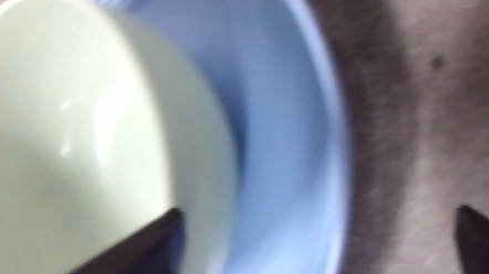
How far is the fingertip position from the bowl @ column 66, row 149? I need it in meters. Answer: 0.152m
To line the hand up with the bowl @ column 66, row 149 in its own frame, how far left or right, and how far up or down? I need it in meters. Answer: 0.114m to the left; 0.028m down
